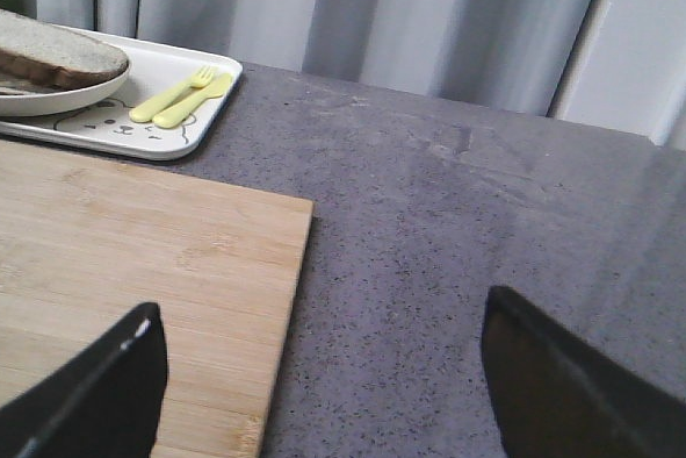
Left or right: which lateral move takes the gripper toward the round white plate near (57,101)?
left
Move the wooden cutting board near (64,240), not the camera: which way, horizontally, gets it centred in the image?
right
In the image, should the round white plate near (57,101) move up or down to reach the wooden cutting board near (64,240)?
down
